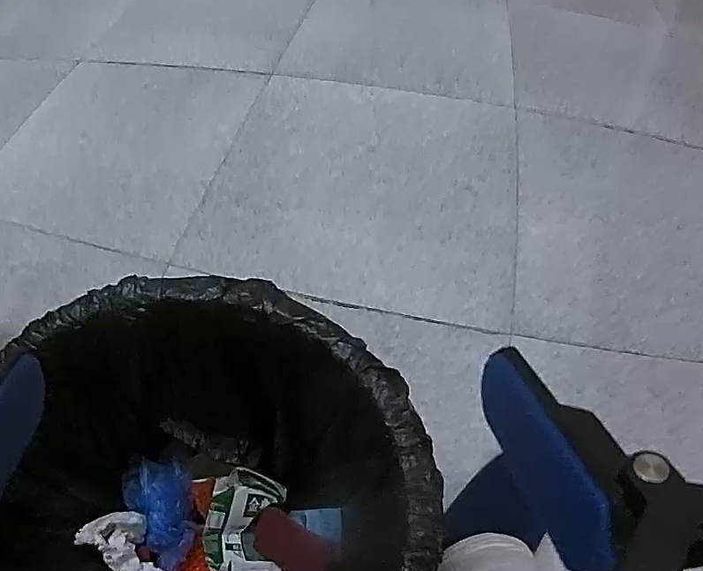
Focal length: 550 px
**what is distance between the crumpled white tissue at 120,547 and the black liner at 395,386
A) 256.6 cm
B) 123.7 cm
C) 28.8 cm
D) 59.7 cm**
C)

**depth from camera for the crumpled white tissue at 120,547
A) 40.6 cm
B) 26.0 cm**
A)

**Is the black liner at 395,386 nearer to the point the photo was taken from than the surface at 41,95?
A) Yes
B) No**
A)

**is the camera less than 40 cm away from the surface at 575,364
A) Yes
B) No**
B)

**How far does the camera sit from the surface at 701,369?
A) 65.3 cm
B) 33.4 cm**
A)

